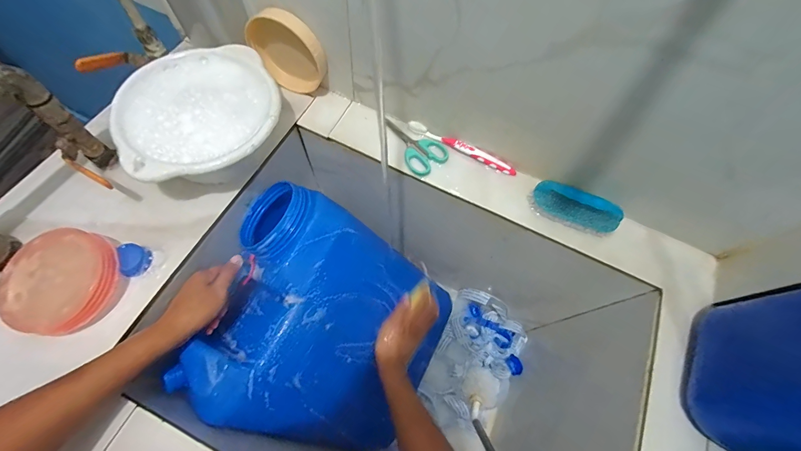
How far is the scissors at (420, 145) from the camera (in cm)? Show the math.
Opposite edges: (384, 123), (448, 157)
Actual size parallel to the image plane ≈ 11.3 cm
Size in pixels = sqrt((448 - 384)^2 + (157 - 123)^2) = 72 px
Focal length ≈ 350 px
Depth = focal length * actual size / size in pixels = 350 * 11.3 / 72 = 54.9 cm
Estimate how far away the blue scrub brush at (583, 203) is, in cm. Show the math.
Opposite edges: (532, 191), (620, 223)
Actual size parallel to the image plane ≈ 13.3 cm
Size in pixels = sqrt((620 - 532)^2 + (223 - 191)^2) = 94 px
Depth = focal length * actual size / size in pixels = 350 * 13.3 / 94 = 49.5 cm
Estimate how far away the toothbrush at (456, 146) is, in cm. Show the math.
Opposite edges: (407, 124), (516, 172)
Actual size parallel to the image plane ≈ 18.6 cm
Size in pixels = sqrt((516 - 407)^2 + (172 - 124)^2) = 119 px
Depth = focal length * actual size / size in pixels = 350 * 18.6 / 119 = 54.7 cm
